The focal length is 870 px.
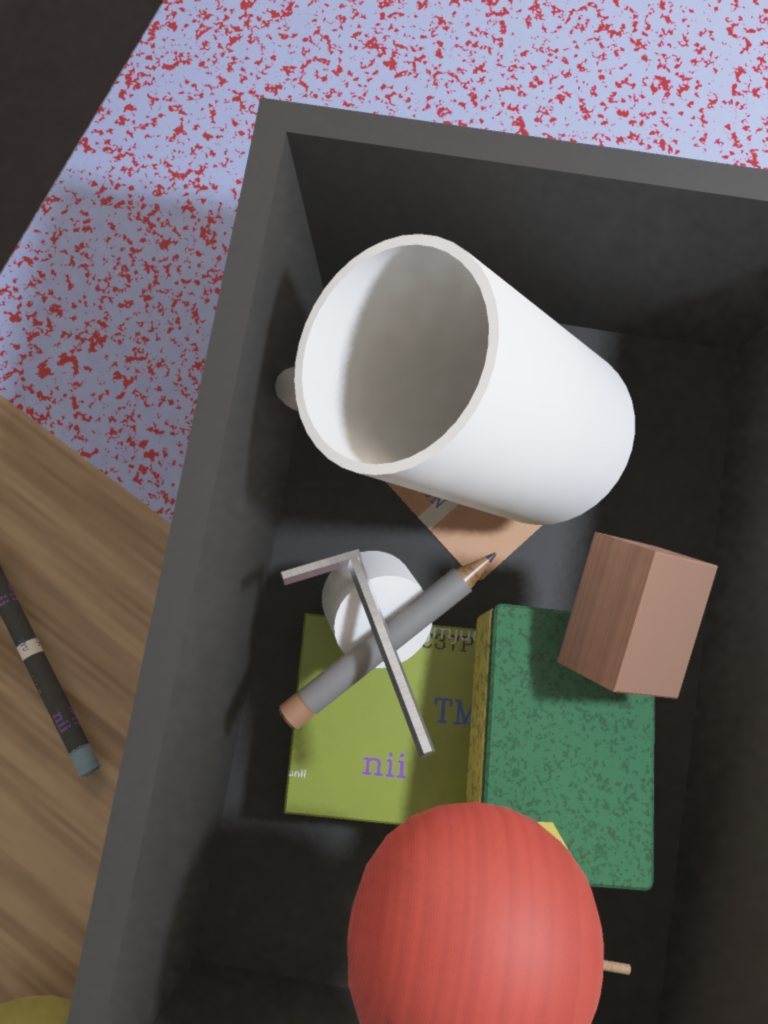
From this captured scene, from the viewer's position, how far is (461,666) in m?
0.33

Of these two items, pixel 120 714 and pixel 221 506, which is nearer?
pixel 221 506

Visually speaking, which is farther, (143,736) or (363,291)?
(363,291)

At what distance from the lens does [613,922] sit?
0.34m

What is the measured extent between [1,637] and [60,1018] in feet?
0.48

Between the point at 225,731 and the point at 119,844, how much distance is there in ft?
0.30

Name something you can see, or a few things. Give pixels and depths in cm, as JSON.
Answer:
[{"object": "mug", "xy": [425, 368], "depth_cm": 31.4}, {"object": "block", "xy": [636, 616], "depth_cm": 25.7}]

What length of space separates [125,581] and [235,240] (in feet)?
0.55

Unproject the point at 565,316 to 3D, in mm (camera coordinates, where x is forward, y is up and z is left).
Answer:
(365, 82, -76)

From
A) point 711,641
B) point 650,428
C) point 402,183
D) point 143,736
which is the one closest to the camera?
point 143,736

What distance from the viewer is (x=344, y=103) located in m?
0.40

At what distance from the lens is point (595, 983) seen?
209 mm

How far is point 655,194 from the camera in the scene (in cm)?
26.2

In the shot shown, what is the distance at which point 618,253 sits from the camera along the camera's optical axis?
0.993 feet

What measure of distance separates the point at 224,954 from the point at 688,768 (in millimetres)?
197

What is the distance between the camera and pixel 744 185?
25.7 cm

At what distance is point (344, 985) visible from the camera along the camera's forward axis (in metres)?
0.34

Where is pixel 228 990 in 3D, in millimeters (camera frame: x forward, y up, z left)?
(316, -175, 57)
